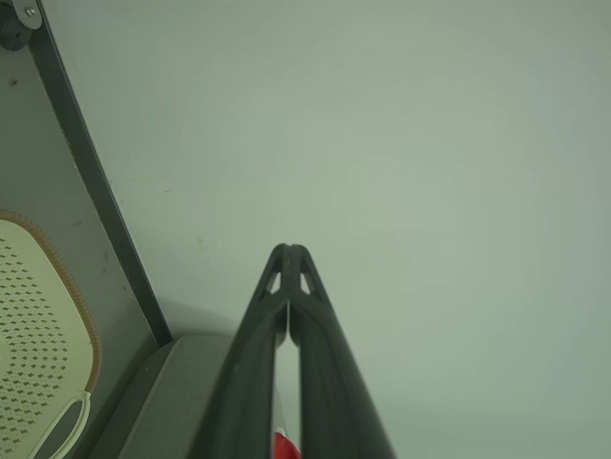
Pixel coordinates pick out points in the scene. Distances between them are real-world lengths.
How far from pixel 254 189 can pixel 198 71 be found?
0.23 metres

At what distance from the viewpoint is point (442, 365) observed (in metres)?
0.81

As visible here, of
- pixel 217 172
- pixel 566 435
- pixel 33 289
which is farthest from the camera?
pixel 566 435

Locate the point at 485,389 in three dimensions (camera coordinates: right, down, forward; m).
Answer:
(0.502, 0.444, 0.842)

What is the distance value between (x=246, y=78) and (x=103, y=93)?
0.27 meters

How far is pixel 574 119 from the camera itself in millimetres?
522

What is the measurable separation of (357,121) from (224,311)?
543mm

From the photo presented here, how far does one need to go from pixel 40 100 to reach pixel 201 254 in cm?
41.4

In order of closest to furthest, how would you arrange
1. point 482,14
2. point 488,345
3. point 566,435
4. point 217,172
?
point 482,14 → point 217,172 → point 488,345 → point 566,435

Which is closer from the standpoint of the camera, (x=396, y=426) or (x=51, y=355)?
(x=51, y=355)

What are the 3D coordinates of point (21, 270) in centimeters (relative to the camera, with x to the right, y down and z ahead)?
(-38.4, 5.5, 38.1)

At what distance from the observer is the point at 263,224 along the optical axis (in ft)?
2.13

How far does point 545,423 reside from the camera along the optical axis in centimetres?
89.8

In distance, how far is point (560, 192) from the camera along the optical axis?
58.0 cm

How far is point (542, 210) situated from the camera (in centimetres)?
59.9

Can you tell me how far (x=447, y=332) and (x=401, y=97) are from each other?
0.56 metres

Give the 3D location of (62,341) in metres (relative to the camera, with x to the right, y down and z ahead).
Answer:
(-0.372, 0.171, 0.433)

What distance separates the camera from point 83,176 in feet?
1.98

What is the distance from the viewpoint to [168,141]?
574 millimetres

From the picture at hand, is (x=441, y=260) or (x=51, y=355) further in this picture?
(x=441, y=260)

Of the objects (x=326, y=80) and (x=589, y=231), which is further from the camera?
(x=589, y=231)

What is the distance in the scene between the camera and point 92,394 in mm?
599

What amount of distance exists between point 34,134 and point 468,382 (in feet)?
3.75
